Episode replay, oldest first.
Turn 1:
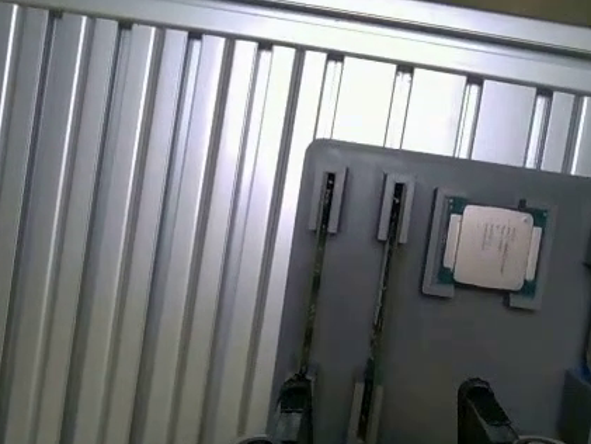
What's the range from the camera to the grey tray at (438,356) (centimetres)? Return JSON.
{"estimate_cm": 29.8}

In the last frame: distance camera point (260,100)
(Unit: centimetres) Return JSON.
{"estimate_cm": 31.2}

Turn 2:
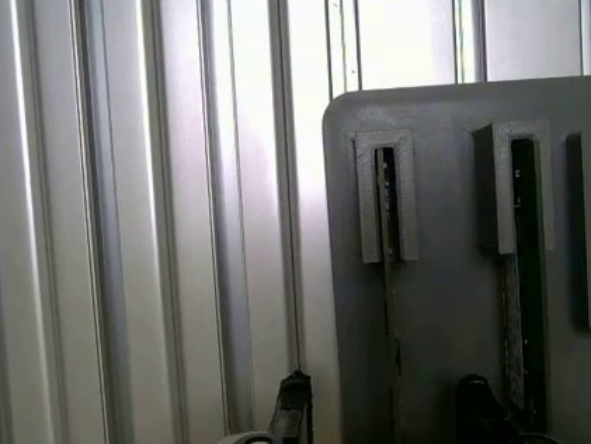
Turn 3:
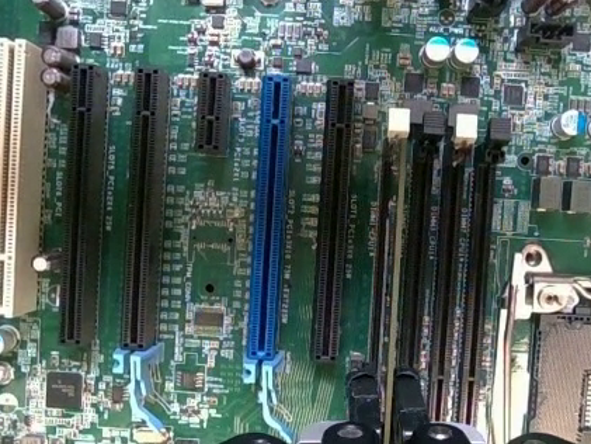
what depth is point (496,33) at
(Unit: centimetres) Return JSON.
{"estimate_cm": 17.9}

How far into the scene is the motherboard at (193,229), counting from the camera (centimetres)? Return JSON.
{"estimate_cm": 18.7}

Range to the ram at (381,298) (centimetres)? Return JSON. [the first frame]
{"estimate_cm": 29.5}

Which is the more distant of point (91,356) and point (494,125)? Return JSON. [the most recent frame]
{"estimate": "point (91,356)"}

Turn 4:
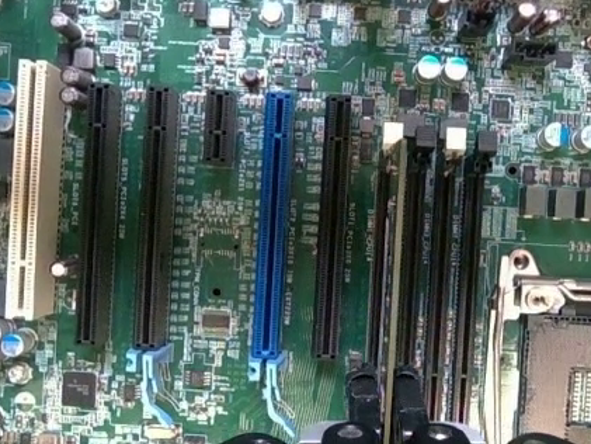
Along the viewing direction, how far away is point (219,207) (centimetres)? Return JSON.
{"estimate_cm": 19.8}

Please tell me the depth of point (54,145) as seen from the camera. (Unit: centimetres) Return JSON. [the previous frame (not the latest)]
{"estimate_cm": 18.8}

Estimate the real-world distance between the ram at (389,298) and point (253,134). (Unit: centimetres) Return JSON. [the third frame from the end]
{"estimate_cm": 6.5}

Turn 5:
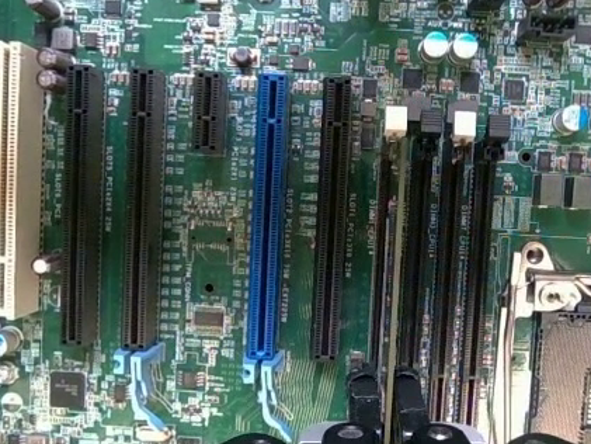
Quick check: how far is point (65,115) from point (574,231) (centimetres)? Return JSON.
{"estimate_cm": 17.2}

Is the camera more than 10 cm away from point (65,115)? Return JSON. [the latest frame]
{"estimate": true}

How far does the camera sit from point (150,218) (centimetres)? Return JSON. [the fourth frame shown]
{"estimate_cm": 19.2}

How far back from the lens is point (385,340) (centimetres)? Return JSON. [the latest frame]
{"estimate_cm": 18.0}

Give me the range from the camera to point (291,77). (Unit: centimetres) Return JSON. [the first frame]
{"estimate_cm": 30.9}

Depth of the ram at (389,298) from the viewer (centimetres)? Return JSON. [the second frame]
{"estimate_cm": 15.9}

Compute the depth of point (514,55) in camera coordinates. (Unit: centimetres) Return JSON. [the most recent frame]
{"estimate_cm": 17.5}

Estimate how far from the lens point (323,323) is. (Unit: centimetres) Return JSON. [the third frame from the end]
{"estimate_cm": 17.8}

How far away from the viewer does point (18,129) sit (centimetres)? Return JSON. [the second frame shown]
{"estimate_cm": 18.0}

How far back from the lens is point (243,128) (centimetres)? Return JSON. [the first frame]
{"estimate_cm": 31.2}

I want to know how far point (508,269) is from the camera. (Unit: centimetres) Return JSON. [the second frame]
{"estimate_cm": 15.3}

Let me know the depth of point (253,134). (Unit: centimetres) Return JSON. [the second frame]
{"estimate_cm": 17.4}

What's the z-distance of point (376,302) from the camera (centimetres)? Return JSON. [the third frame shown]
{"estimate_cm": 18.2}

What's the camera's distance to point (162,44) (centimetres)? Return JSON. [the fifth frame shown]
{"estimate_cm": 18.5}

